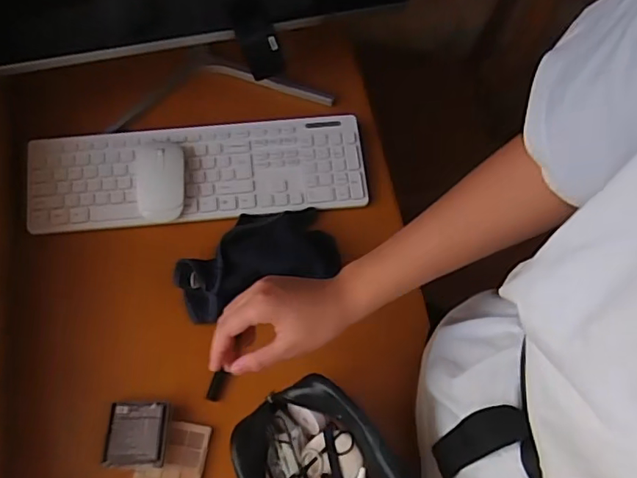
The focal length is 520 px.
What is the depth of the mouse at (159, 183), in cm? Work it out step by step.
Endpoints: (160, 143), (160, 223)
Real span ≈ 10.2 cm
Span in the image = 223 − 143 = 80 px
Distance from the camera = focal length × real span ÷ span in the image = 520 × 10.2 ÷ 80 = 66.3 cm
